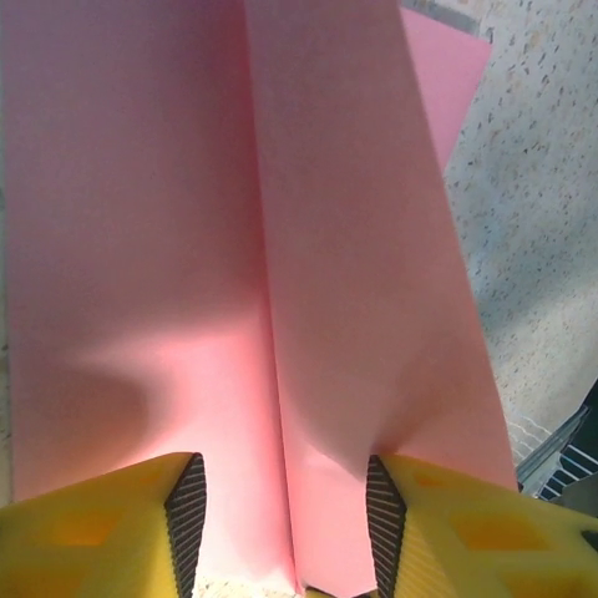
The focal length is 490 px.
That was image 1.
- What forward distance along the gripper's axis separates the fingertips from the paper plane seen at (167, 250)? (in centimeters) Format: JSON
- {"value_cm": 0.7}
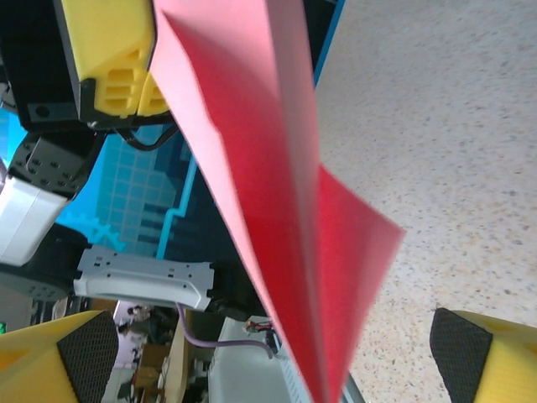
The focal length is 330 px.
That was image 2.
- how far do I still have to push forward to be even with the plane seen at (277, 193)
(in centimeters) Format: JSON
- {"value_cm": 0.6}
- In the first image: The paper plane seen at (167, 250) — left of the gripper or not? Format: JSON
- {"value": true}
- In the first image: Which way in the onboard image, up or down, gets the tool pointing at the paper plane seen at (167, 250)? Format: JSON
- {"value": "up"}
